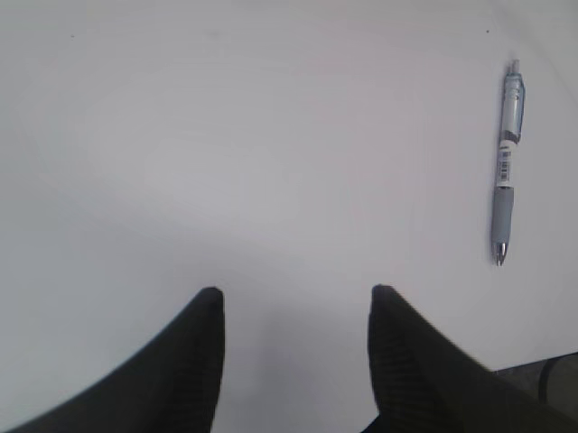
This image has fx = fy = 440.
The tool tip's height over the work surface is 0.176 m.
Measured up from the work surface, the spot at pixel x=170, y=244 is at 0.000 m.
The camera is 0.297 m above the work surface.
